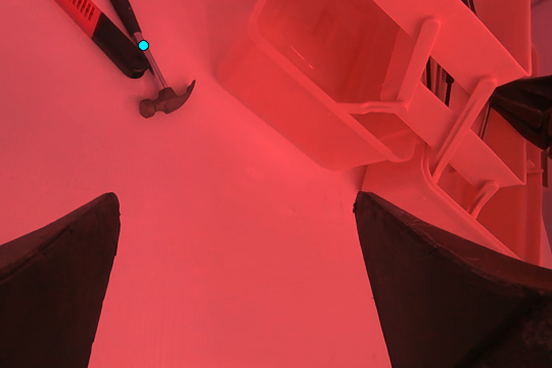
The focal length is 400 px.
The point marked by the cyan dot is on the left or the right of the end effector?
To center on the point marked by the cyan dot, the arm must translate left.
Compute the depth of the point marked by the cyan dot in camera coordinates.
The distance between the lens and the point marked by the cyan dot is 0.391 meters.
